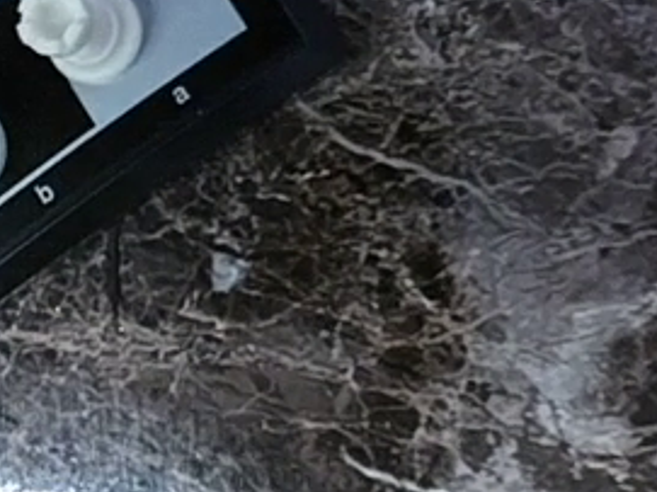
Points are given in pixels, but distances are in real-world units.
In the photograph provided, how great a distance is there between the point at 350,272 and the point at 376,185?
0.018m

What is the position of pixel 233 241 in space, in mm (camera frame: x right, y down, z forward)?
(-19, -1, 167)

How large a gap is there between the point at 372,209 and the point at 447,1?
0.146 feet

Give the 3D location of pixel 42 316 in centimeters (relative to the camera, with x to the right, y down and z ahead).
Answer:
(-6.1, 1.5, 17.0)

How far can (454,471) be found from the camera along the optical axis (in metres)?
0.176

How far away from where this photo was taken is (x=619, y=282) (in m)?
0.169

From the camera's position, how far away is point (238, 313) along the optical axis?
170 millimetres

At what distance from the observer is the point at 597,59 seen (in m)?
0.162

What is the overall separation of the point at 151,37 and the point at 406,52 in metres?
0.051

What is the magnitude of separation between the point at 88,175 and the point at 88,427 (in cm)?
5.8

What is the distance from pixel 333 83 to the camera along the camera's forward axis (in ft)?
0.533

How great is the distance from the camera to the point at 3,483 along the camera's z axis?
0.579 ft

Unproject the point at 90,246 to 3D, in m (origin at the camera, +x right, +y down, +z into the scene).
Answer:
(-0.049, 0.001, 0.168)

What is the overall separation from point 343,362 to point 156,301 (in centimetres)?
4.0

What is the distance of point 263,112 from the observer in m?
0.149

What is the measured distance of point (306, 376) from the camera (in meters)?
0.172

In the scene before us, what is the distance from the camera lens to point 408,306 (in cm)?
17.0

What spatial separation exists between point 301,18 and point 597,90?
6.4 cm
